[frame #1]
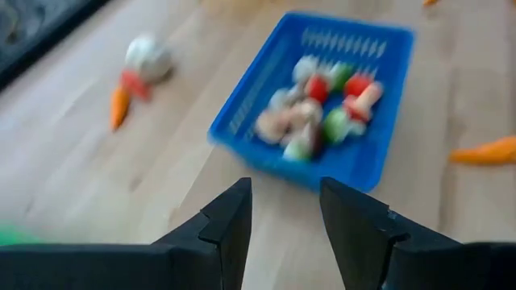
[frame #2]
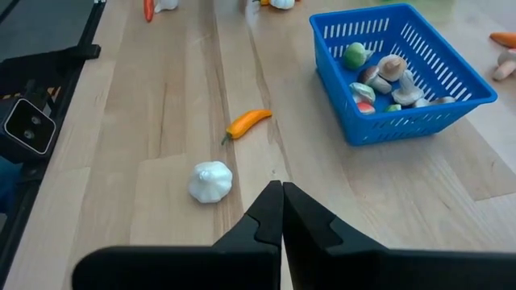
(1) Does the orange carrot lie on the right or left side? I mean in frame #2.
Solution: Right.
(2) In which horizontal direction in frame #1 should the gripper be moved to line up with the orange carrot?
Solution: Left.
